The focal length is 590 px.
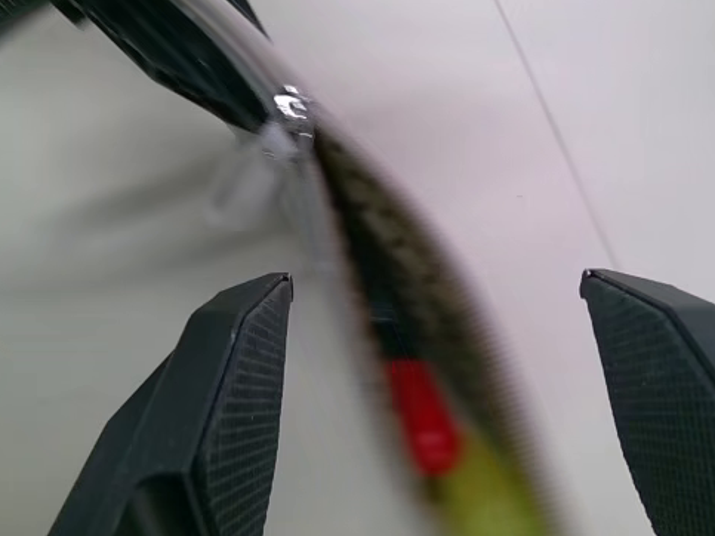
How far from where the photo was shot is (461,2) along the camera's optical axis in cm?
37.5

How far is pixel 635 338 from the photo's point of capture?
81 mm

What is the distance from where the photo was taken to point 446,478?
183 millimetres

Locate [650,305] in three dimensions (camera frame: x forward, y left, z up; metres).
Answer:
(0.078, -0.040, -0.005)

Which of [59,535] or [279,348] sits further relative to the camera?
[279,348]

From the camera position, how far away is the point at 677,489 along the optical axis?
0.231ft

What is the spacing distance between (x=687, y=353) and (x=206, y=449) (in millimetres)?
56

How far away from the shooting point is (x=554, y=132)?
0.358 meters

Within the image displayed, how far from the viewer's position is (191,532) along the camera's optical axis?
6.2 cm

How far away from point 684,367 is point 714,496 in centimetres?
1.4

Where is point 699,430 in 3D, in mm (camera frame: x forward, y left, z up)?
(65, -39, -19)

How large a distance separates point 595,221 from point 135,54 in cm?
26.7

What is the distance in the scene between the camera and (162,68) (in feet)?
0.553

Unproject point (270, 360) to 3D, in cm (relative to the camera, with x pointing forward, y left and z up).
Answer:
(8.7, 1.3, -1.4)

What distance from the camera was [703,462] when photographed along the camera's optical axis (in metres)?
0.065

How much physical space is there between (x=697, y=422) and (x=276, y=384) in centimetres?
5.7

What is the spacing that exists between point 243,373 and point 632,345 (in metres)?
0.054

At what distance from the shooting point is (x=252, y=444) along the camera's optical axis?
75mm
